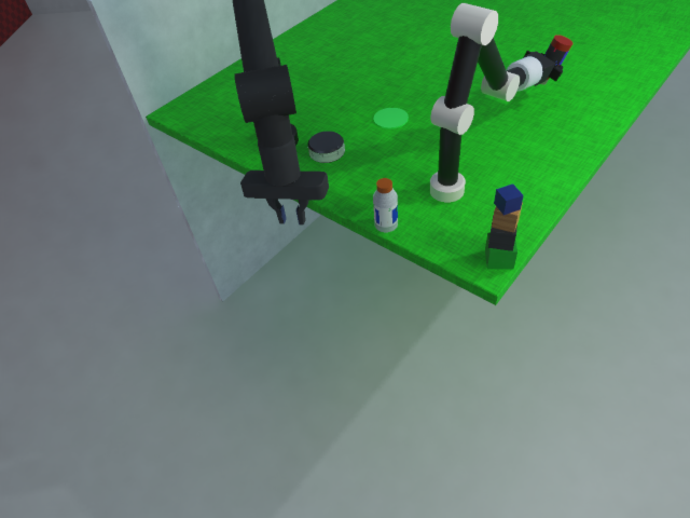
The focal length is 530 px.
true distance the can at [326, 147] to the block at [508, 199]: 0.5 metres.
the point at [287, 228] z-depth: 2.2 metres.
more distant of the point at [552, 49] / the block at [508, 199]: The point at [552, 49].
the point at [598, 425] vs the coaster at [390, 118] nearer: The coaster at [390, 118].
the can at [326, 147] z-depth: 1.2 metres.
distance from camera to the bottle at [385, 206]: 1.0 metres.
